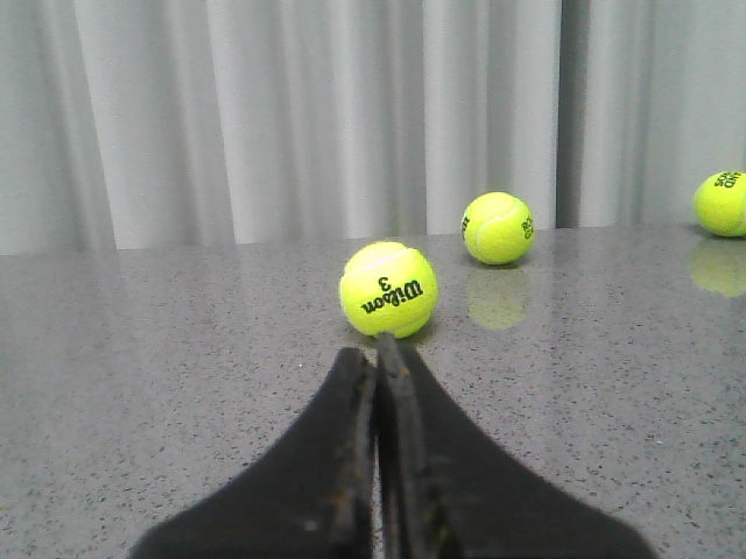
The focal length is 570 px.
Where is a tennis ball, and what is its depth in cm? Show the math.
Pixel: (388, 289)
Opposite edges: (339, 289), (438, 289)
Size in the image = 438 − 339 = 99 px
Actual size ≈ 6.8 cm
Depth = focal length × actual size / size in the image = 570 × 6.8 / 99 = 39.2 cm
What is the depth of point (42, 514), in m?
0.255
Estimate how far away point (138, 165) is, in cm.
65.9
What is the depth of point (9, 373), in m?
0.394
